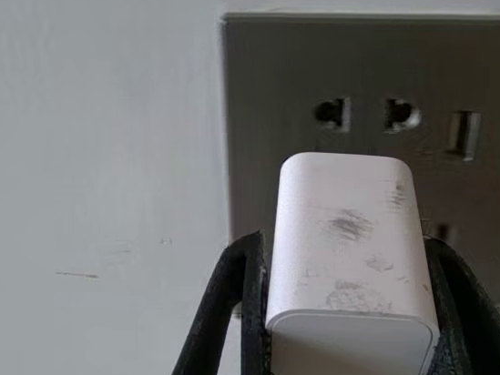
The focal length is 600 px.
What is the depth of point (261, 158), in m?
0.150
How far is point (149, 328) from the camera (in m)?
0.193
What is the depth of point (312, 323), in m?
0.094
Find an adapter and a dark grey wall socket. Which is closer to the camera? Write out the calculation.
Adapter: at (342, 342), depth ≈ 9.7 cm
Dark grey wall socket: at (406, 78), depth ≈ 13.9 cm
Comparison: 9.7 < 13.9
Closer to the camera: adapter
